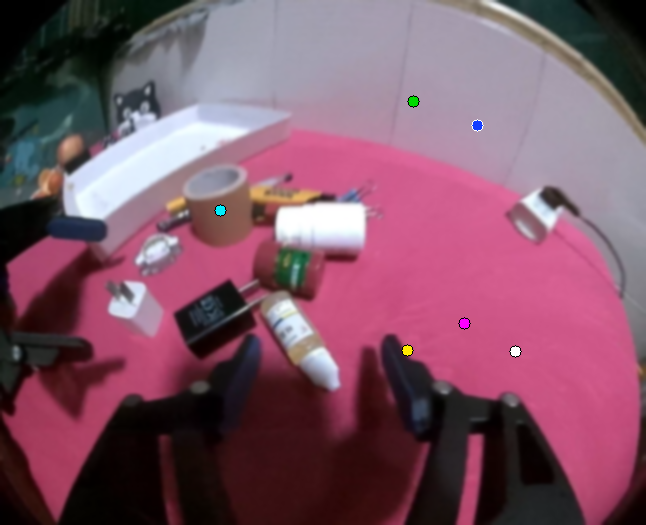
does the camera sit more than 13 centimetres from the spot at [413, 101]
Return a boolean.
true
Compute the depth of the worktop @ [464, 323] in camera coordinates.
Maybe 15.3 centimetres.
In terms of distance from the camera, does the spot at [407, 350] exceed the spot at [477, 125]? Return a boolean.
false
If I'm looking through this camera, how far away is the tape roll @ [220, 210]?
Somewhere near 16.1 centimetres.
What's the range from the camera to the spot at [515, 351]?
Roughly 13.6 centimetres.
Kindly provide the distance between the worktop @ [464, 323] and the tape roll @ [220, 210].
It's about 19.1 centimetres.
